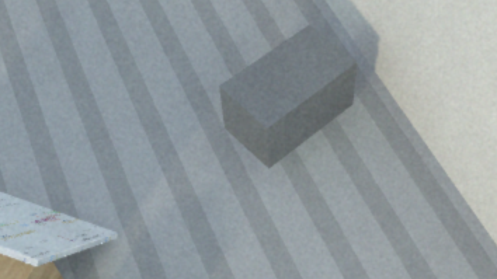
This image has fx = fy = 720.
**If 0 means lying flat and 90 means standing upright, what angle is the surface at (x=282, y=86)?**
Around 0°

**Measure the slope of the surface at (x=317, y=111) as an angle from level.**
Around 90°

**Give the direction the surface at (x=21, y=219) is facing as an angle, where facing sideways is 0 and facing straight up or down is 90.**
Around 39°

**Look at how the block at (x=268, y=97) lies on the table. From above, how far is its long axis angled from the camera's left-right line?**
Around 41°

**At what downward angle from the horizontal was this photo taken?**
Around 54°

